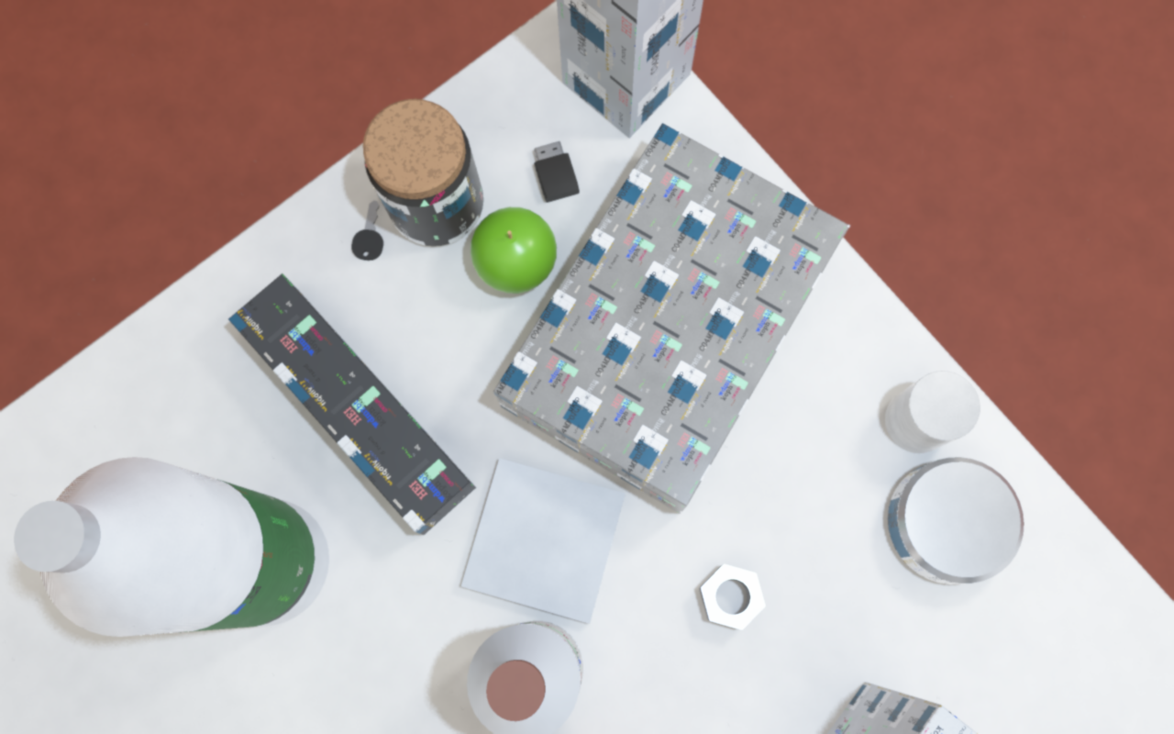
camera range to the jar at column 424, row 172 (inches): 28
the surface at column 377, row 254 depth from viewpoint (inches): 32
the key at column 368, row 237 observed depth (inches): 32
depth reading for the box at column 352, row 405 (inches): 30
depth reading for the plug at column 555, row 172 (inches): 32
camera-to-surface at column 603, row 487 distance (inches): 30
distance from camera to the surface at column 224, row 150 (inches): 68
